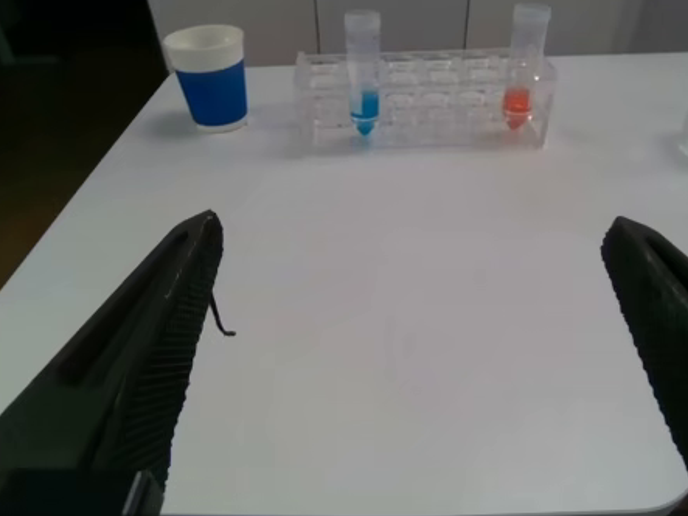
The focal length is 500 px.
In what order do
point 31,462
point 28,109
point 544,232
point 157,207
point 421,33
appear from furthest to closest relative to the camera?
point 28,109, point 421,33, point 157,207, point 544,232, point 31,462

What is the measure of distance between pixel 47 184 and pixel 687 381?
2205mm

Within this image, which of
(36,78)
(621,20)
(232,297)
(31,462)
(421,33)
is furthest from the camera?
(36,78)

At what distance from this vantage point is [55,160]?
2054 millimetres

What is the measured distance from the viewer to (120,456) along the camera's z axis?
0.234 feet

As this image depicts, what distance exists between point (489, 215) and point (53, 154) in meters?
2.169

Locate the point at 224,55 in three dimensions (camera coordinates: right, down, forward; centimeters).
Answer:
(-11.4, -19.4, 48.0)

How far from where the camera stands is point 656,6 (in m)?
1.115

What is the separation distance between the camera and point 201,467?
260 mm

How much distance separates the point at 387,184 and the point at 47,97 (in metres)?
2.667

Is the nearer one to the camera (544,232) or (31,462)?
(31,462)

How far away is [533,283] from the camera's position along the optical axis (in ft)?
1.116

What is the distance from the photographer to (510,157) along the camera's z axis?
0.463m

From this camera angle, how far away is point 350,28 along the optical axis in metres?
0.433

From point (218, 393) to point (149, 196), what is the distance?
0.226 meters

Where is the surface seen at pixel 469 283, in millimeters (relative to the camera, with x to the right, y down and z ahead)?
(87, 18, 344)

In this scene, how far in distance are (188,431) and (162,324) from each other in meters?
0.213

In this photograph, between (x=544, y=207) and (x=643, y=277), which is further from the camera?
(x=544, y=207)

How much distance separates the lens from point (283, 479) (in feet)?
0.827

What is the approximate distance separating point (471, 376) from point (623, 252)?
0.196m

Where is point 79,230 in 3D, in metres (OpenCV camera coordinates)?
(-0.213, -0.022, 0.414)

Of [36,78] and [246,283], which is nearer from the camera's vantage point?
[246,283]

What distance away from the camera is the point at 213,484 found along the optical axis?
25.3 cm
